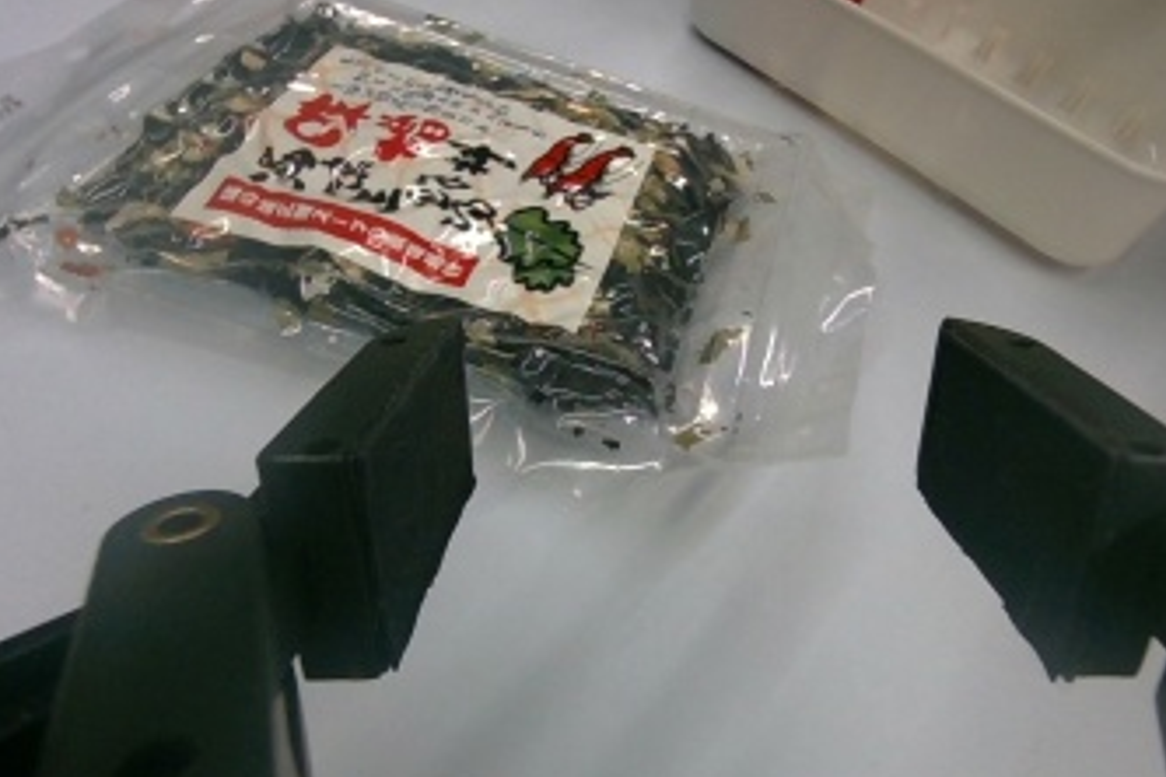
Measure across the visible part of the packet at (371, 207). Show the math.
Physical size ~ 26.3 cm
Edge pixels: (39, 94), (851, 370)
Size in the image = sqrt((851 - 39)**2 + (370 - 94)**2) = 858 px
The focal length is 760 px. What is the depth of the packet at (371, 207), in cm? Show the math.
Depth = focal length * physical size / size in the image = 760 * 26.3 / 858 = 23.3 cm
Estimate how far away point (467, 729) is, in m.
0.161
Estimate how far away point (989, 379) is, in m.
0.092
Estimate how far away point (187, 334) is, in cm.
20.3
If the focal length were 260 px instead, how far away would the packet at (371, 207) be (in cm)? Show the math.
Depth = focal length * physical size / size in the image = 260 * 26.3 / 858 = 8.0 cm
